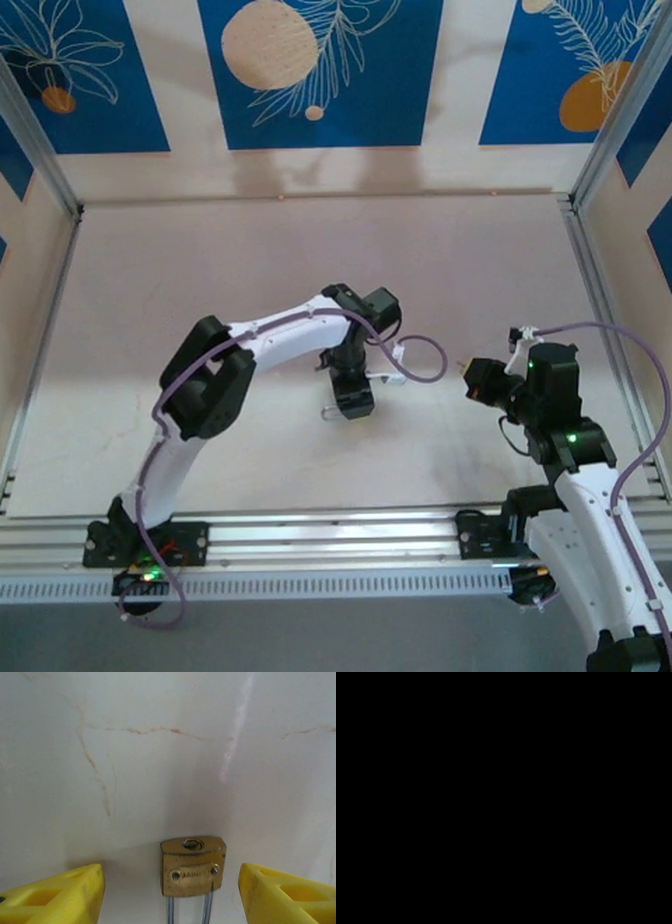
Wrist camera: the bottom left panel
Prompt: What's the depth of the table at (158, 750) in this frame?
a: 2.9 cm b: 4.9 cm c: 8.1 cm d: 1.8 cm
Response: c

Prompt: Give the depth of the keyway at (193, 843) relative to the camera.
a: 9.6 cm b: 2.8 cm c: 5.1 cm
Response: a

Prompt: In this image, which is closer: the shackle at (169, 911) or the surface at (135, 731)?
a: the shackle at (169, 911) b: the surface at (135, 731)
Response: b

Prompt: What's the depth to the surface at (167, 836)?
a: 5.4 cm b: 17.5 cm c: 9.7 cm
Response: c

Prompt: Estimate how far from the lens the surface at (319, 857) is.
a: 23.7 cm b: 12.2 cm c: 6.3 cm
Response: b

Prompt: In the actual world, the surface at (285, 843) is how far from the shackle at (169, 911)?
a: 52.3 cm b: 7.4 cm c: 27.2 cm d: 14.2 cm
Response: b

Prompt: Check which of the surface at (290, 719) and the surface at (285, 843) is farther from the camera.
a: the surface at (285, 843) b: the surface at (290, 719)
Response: a

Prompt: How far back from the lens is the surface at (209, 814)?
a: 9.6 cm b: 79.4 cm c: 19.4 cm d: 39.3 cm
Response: a

